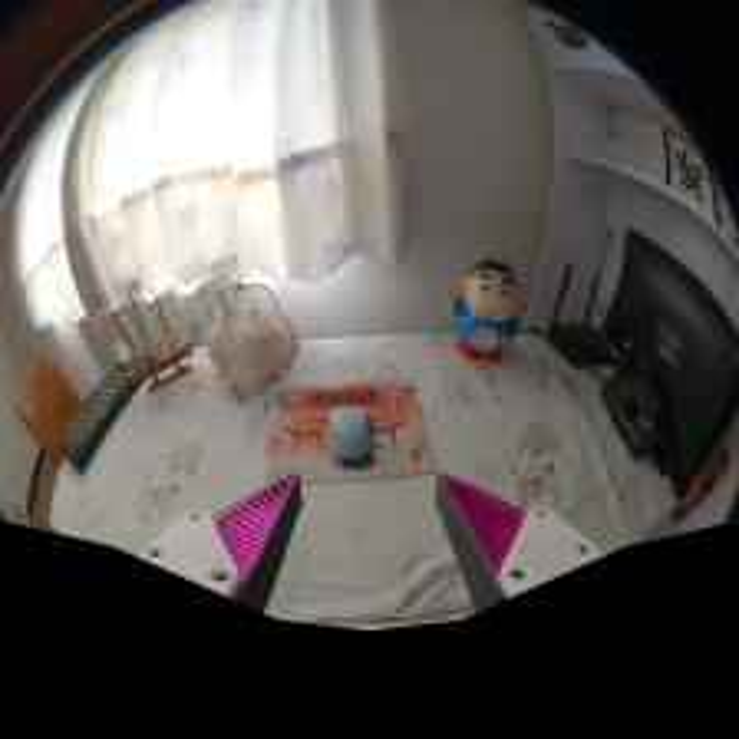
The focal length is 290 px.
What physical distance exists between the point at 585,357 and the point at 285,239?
80.6 centimetres

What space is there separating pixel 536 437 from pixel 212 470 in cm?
55.7

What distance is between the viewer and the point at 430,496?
1.251 ft

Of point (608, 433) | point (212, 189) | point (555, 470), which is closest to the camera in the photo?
point (555, 470)

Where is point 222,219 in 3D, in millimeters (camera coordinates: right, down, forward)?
(-410, -414, 647)

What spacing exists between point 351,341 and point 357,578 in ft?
1.621

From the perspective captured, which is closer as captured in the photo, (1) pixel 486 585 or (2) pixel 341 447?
(1) pixel 486 585

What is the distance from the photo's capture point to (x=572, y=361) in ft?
1.915

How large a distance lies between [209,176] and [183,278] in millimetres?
300

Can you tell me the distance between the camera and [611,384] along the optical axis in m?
0.461

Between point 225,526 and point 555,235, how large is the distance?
974mm

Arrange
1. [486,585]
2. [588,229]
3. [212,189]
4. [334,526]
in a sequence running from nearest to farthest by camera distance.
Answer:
[486,585] < [334,526] < [212,189] < [588,229]

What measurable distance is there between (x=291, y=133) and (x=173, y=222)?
0.387m

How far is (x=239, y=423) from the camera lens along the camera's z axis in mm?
475

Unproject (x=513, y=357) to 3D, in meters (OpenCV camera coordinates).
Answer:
(0.330, -0.024, 0.610)

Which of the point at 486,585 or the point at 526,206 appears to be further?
the point at 526,206

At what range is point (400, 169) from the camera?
1.810 feet

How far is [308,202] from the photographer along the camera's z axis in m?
0.547

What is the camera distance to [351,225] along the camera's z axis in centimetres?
69.4

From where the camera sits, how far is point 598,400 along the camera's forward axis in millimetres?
494

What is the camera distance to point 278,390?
0.540 m

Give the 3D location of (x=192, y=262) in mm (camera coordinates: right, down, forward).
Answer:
(-501, -300, 664)
